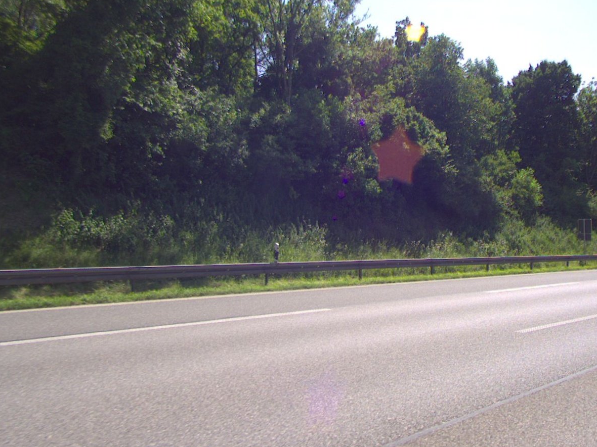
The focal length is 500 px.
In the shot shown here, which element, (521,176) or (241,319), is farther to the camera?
(521,176)

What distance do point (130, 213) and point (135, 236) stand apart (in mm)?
1108

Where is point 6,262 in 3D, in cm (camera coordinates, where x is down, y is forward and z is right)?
(101, 1389, -781)

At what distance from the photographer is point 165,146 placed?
20.3 m

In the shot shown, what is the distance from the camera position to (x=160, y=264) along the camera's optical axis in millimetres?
16197

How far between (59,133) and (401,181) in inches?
723

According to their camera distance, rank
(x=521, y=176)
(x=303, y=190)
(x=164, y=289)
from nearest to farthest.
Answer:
(x=164, y=289) → (x=303, y=190) → (x=521, y=176)

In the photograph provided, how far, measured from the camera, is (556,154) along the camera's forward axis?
46.0m

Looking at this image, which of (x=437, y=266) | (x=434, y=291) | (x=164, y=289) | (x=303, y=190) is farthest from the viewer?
(x=303, y=190)

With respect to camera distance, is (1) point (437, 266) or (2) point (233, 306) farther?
(1) point (437, 266)

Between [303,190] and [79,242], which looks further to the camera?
[303,190]

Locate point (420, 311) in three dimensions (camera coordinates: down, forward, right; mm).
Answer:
(1745, 10132, 2495)

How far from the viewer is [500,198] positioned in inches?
1301

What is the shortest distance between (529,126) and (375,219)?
30031 mm

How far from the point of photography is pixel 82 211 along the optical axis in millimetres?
17521

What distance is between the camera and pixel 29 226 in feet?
51.7

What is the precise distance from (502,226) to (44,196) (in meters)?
28.1

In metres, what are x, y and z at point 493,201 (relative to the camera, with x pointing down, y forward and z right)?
(-1.40, 32.65, 12.88)

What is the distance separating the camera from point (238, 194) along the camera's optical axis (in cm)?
2218

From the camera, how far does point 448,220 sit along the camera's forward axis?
102 ft

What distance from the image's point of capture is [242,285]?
47.0 feet

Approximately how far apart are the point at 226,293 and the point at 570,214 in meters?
36.2

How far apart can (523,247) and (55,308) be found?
27.7 m
